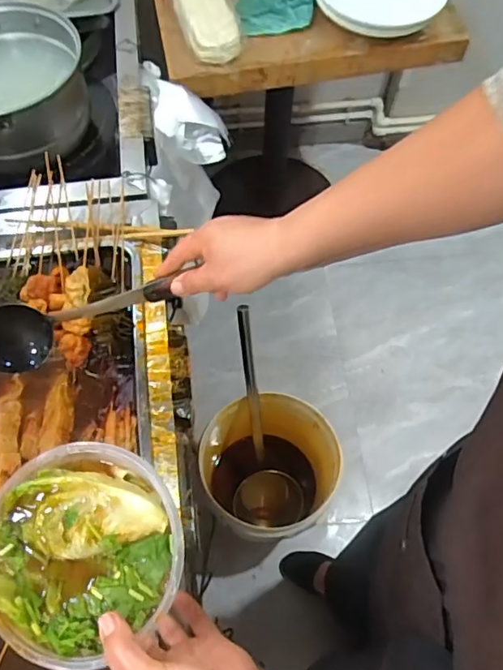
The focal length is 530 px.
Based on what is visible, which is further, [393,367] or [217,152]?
[393,367]

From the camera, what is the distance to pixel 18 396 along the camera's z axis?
645 mm

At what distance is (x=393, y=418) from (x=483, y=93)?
1.26 m

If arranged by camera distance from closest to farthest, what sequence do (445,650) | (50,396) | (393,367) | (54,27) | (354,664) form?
(445,650) < (354,664) < (50,396) < (54,27) < (393,367)

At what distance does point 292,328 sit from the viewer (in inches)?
65.99

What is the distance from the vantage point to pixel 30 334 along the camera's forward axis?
62.8 cm

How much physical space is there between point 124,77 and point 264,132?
3.950 ft

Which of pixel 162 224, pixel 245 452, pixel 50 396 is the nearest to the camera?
pixel 50 396

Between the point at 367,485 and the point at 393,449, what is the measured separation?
0.431 ft

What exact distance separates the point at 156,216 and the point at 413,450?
1.05m

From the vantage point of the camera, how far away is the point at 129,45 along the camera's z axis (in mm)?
1004

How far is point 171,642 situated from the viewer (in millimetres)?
438

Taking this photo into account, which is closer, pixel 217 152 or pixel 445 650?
pixel 445 650

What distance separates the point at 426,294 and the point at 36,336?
1.43 meters

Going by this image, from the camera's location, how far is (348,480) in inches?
57.70

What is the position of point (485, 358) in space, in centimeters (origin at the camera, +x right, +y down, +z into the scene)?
(72.5, 8.1, 169.3)

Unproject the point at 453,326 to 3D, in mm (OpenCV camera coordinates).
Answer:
(637, -18, 1731)

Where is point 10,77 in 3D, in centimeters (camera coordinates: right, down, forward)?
(-41.3, -43.6, 91.9)

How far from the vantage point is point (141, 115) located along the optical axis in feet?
2.98

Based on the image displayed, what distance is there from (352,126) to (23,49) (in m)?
1.48

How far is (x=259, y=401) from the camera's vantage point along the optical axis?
1.23m

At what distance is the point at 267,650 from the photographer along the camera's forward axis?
1.20 meters

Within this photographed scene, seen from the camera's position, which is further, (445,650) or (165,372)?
(165,372)
